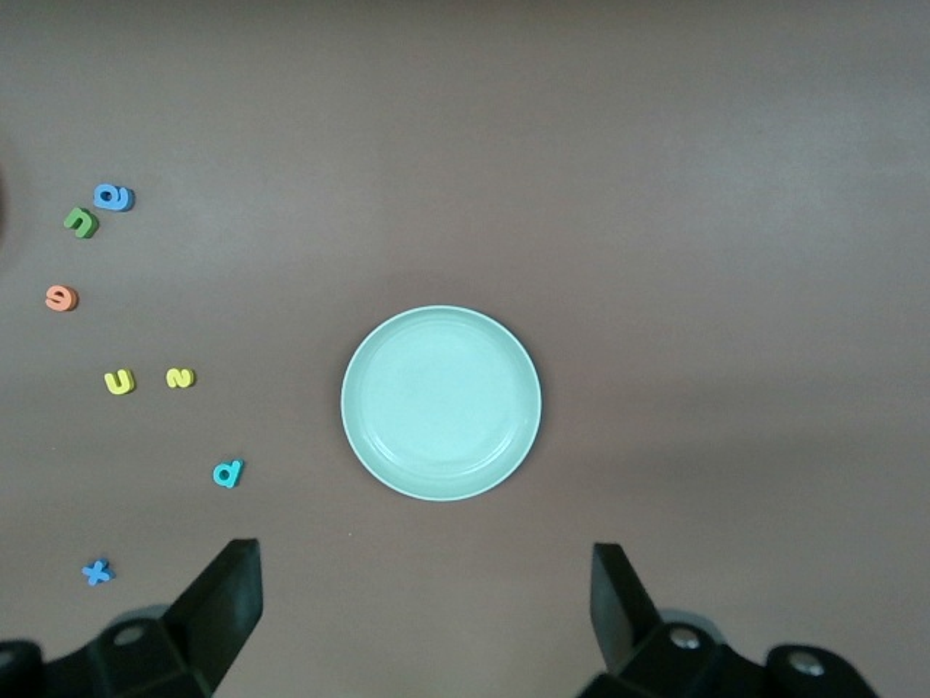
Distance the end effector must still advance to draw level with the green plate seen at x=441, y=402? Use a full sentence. Looking down the gripper's axis, the fingertips are behind the green plate seen at x=441, y=402 by 41.1 centimeters.
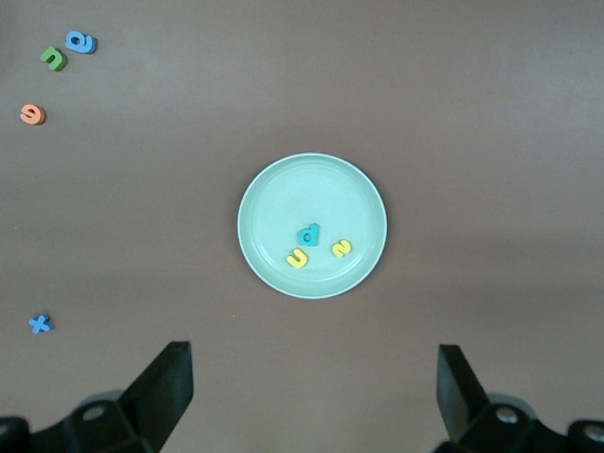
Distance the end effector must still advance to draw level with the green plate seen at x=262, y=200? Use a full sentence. Looking down the gripper's axis, the fingertips are behind the green plate seen at x=262, y=200 by 40.6 centimeters.
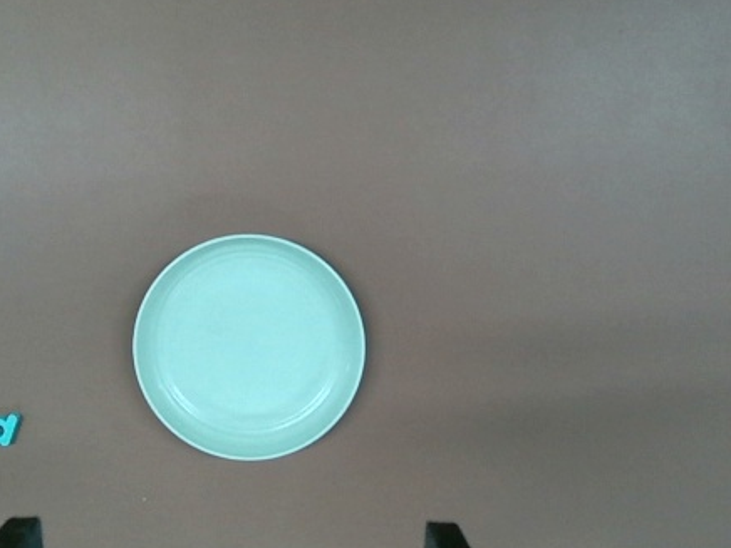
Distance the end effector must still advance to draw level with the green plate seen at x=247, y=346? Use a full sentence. Looking down the gripper's axis, the fingertips are behind the green plate seen at x=247, y=346 by 41.0 centimeters.
